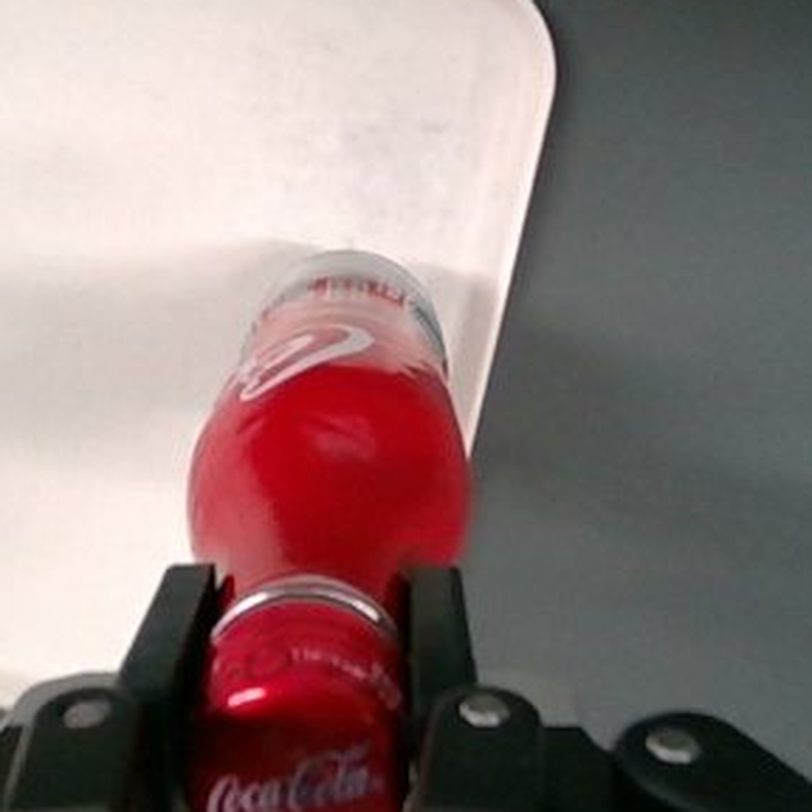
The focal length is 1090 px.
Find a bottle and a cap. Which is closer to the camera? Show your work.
Bottle: at (331, 477), depth ≈ 16.6 cm
Cap: at (300, 759), depth ≈ 12.1 cm
Comparison: 12.1 < 16.6
Closer: cap
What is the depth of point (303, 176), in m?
0.340
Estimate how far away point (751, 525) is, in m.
0.353
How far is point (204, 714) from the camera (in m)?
0.123
